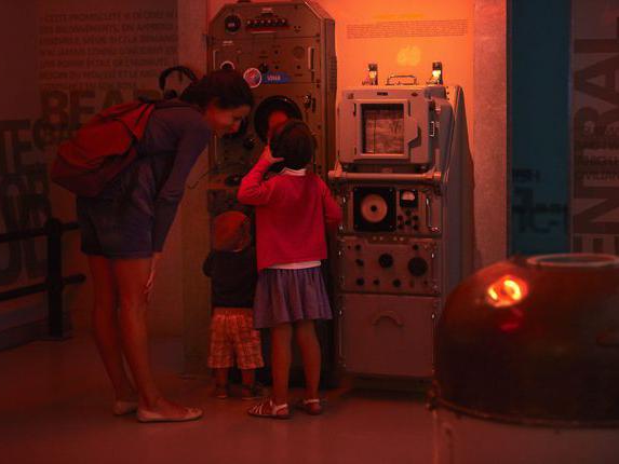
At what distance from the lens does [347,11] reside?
20.9 feet

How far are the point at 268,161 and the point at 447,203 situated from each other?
3.15 ft

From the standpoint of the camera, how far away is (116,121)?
543 cm

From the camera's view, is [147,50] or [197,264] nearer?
[197,264]

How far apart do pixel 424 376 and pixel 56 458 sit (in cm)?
194

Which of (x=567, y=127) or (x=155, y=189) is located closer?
(x=155, y=189)

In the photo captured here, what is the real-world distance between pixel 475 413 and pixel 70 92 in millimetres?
5597

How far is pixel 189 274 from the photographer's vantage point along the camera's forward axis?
6637mm

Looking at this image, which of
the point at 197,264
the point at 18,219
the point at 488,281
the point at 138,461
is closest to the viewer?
the point at 488,281

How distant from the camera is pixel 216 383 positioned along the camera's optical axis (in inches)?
245

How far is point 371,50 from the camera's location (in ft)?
20.7

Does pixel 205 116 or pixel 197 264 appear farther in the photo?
pixel 197 264

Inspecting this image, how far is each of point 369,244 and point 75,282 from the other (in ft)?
9.81

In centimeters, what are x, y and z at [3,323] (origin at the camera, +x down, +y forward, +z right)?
(61, 766, -203)

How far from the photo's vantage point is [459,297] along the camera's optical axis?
338 cm

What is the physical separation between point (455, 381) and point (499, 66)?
3135 mm

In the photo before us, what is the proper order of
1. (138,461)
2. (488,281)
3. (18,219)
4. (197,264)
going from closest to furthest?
1. (488,281)
2. (138,461)
3. (197,264)
4. (18,219)

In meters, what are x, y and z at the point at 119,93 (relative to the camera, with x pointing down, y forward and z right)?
(-0.97, 8.09, -1.33)

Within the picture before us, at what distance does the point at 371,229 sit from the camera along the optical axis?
6008 mm

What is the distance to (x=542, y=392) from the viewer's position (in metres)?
3.11

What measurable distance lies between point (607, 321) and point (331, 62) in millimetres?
3448

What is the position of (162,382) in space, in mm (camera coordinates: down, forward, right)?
(867, 6633, -846)

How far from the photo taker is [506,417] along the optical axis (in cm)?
318
